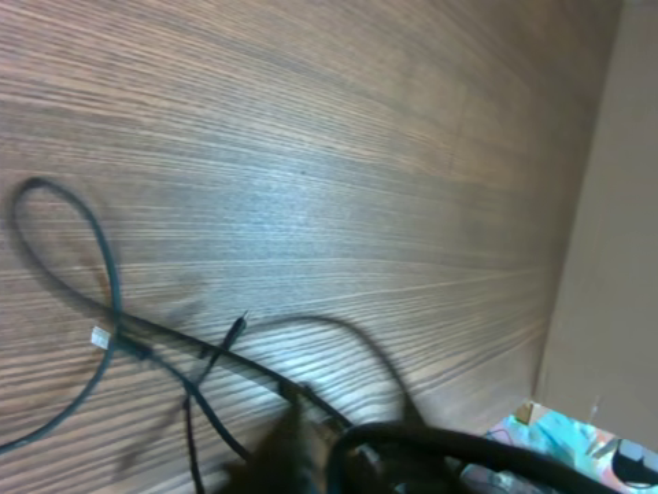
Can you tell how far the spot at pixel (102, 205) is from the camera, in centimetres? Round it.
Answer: 24 cm
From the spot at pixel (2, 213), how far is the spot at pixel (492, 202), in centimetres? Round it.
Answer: 50 cm
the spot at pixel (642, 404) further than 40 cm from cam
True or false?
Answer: true
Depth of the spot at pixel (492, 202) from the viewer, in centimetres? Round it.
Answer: 56 cm
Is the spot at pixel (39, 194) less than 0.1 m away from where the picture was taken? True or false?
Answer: false
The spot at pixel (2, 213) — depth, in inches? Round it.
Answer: 8 in
